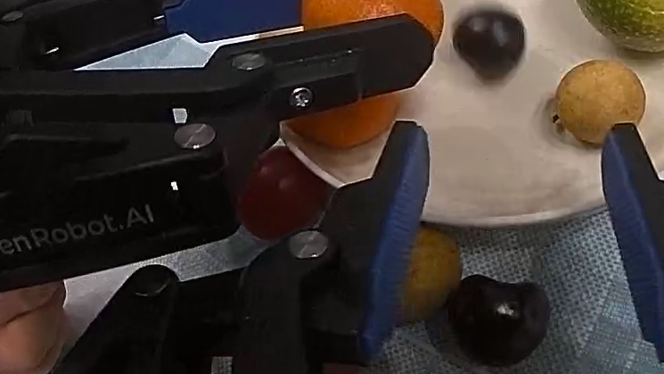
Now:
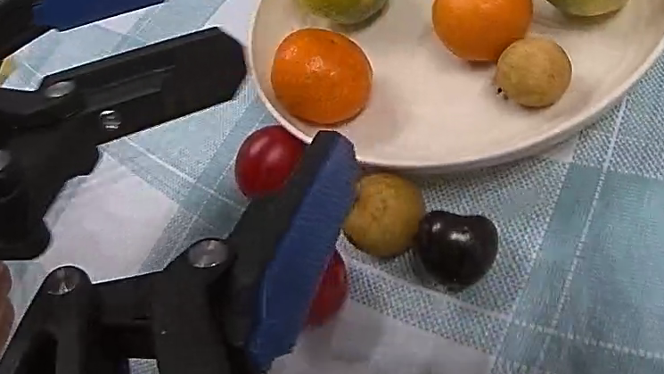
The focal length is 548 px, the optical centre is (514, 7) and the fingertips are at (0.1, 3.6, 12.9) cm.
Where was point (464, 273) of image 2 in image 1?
[507, 351]
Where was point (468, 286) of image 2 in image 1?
[512, 365]
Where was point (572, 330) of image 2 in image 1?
out of view
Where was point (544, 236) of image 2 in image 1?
[602, 306]
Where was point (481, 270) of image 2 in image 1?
[528, 348]
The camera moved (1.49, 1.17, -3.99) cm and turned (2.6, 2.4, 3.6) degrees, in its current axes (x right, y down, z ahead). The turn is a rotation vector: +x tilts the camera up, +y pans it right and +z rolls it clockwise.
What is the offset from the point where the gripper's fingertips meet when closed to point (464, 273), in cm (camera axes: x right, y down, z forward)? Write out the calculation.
Same point in image 1: (507, 351)
Lens distortion: too large to triangulate
Depth: about 15.7 cm
Right of the camera: about -1.6 cm
Down from the camera: about 8.3 cm
From the fingertips = (right, down, depth) - fingertips = (-1.6, 8.3, 15.7) - (0.1, 3.6, 12.9) = (-1.7, 4.7, 2.8) cm
Between the fingers? no
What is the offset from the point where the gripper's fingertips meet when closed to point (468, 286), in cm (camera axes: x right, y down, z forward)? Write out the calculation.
Same point in image 1: (512, 365)
Lens distortion: too large to triangulate
Depth: about 16.1 cm
Right of the camera: about -1.5 cm
Down from the camera: about 9.0 cm
From the fingertips = (right, down, depth) - fingertips = (-1.5, 9.0, 16.1) - (0.1, 3.6, 12.9) = (-1.6, 5.4, 3.2) cm
Between the fingers? no
